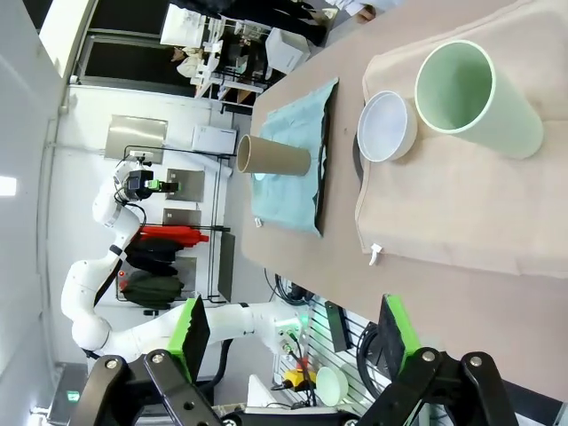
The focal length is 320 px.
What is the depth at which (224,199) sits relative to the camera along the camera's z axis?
4.529 metres

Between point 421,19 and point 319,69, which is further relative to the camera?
point 319,69

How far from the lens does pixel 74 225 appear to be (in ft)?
11.795

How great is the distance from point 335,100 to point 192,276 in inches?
161.31

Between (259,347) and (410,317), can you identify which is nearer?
(410,317)

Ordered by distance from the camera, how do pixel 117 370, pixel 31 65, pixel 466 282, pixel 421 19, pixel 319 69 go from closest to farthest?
pixel 117 370, pixel 466 282, pixel 421 19, pixel 319 69, pixel 31 65

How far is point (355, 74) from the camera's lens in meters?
0.615

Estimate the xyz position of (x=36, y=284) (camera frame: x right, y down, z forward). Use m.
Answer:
(-3.103, 0.785, 3.119)

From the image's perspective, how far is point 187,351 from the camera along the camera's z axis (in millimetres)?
108

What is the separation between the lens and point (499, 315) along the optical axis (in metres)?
0.326

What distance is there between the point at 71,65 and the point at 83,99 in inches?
22.57

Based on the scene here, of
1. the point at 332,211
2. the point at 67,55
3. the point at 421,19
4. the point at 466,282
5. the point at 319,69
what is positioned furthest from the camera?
the point at 67,55

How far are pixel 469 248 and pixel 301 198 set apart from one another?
47.2 cm

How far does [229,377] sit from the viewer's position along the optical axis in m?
4.112

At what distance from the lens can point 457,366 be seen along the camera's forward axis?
9.0cm

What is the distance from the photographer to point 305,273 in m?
0.757

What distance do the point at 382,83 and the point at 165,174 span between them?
4006 mm

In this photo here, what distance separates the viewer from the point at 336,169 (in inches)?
26.25

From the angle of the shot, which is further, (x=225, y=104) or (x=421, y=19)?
(x=225, y=104)

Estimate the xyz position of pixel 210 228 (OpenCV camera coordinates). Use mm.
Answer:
(-1020, 94, 4348)

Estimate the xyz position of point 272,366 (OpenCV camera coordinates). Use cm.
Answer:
(-12.6, 142.7, 293.9)

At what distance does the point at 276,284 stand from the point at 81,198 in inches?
144.16

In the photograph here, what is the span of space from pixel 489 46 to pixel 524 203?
0.214 meters
